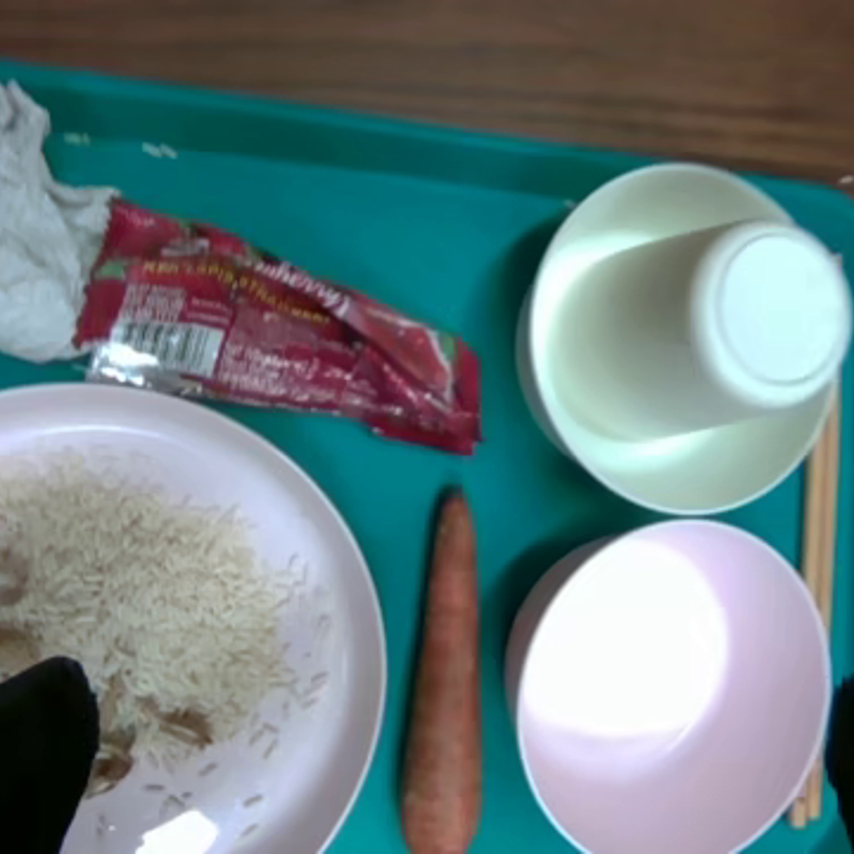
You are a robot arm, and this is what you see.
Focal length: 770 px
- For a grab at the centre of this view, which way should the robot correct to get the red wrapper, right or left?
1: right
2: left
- 2
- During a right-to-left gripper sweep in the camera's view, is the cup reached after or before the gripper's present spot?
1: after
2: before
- 2
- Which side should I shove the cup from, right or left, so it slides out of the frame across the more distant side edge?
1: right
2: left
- 1
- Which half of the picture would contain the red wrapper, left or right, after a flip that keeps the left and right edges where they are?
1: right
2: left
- 2
